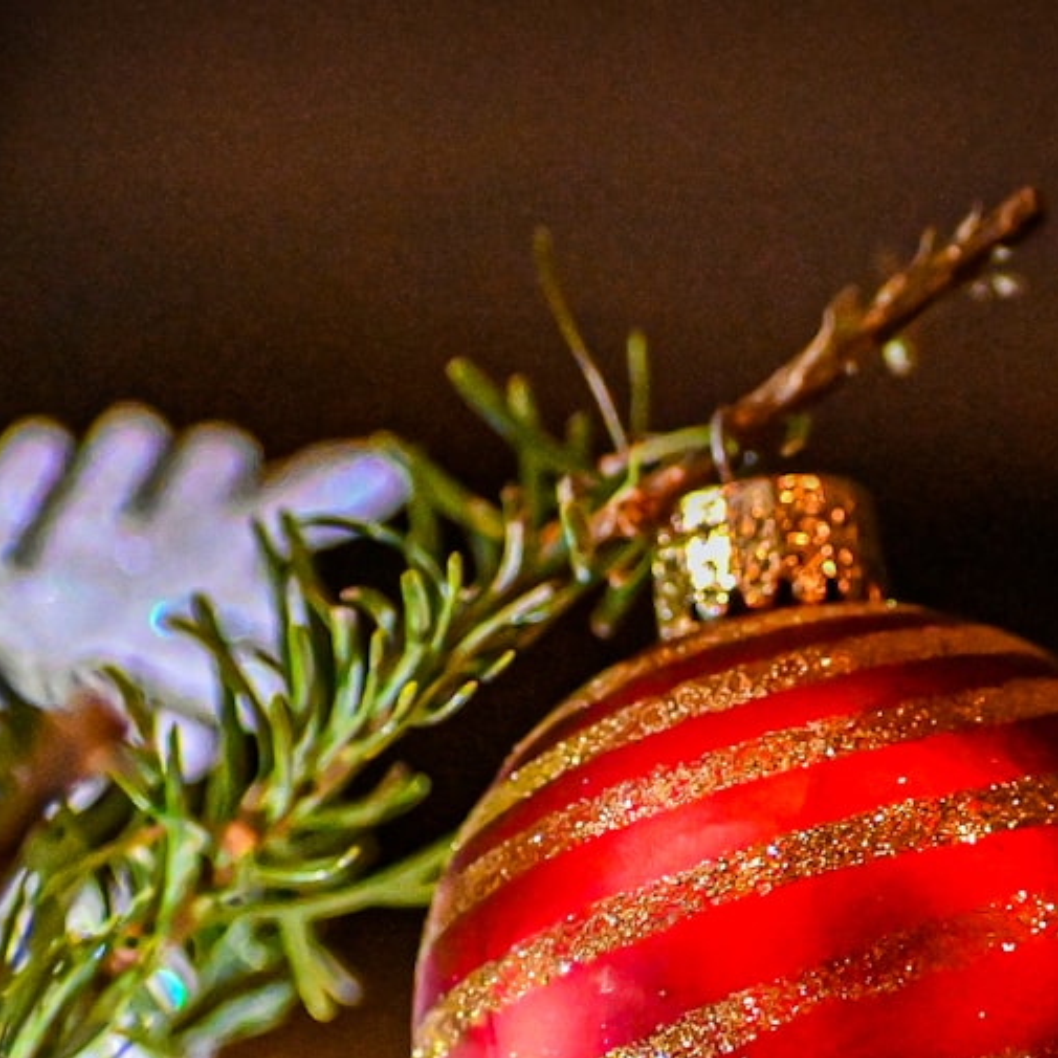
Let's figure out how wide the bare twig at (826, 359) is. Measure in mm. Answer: 4
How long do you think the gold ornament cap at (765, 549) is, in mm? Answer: 19
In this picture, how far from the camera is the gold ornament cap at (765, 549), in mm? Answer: 257
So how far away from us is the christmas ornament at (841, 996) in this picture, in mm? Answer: 224
